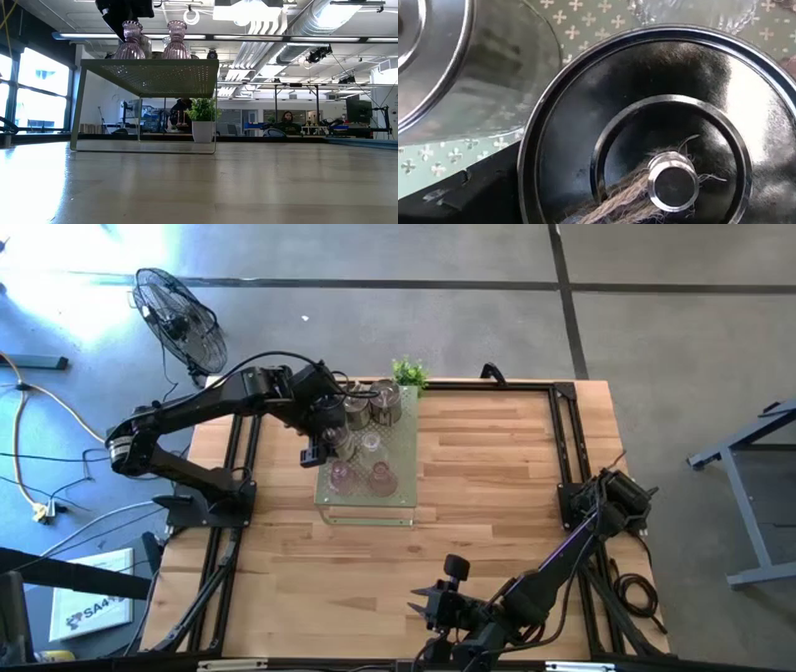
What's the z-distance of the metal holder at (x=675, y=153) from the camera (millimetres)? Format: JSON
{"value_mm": 77}
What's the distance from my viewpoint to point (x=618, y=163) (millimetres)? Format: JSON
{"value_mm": 83}
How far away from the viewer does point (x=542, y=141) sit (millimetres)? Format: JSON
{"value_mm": 84}
